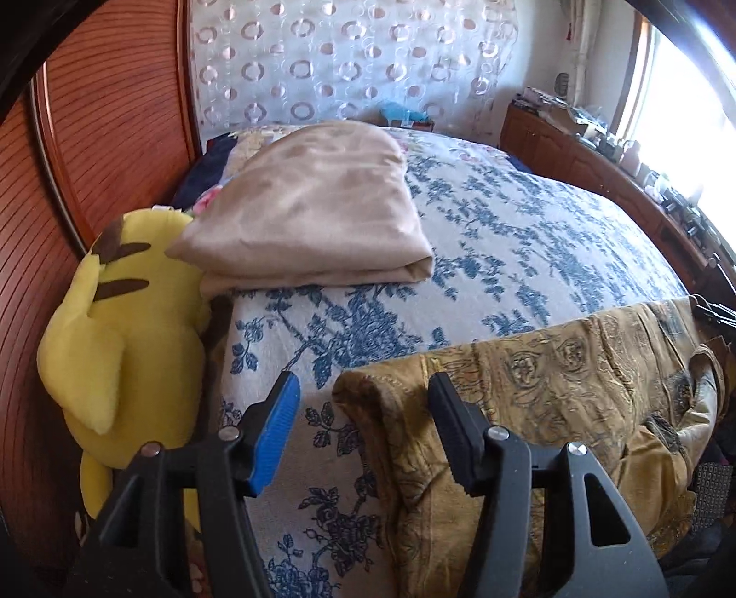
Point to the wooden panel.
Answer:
(92, 115)

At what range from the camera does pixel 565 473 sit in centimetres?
5.3

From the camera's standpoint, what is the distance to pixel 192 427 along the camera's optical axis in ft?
0.835

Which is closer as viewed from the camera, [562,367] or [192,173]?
[562,367]

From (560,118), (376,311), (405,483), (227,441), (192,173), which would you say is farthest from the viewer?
(560,118)

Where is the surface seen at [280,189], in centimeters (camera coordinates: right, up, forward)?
(-6.2, 8.4, 18.6)

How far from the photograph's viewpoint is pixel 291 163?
0.676 ft

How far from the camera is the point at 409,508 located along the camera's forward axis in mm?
89

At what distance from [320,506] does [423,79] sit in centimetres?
219.1

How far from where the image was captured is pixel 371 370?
11.9 centimetres

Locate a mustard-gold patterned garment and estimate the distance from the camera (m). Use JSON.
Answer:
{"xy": [552, 391], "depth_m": 0.125}

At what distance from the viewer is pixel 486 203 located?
0.273 meters

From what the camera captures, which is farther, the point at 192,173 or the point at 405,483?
the point at 192,173

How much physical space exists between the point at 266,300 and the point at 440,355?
0.345 feet

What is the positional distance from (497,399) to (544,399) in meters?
0.030

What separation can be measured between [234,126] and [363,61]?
0.981 metres

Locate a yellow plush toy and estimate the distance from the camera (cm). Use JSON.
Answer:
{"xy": [124, 331], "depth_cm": 22.4}

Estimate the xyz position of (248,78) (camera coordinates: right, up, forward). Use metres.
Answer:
(-0.767, 1.478, 1.279)

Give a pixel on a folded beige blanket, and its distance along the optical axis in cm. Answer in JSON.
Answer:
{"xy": [322, 202], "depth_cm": 18.6}

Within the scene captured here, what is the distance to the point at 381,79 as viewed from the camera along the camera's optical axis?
4.778 ft

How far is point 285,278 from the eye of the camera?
0.165 m
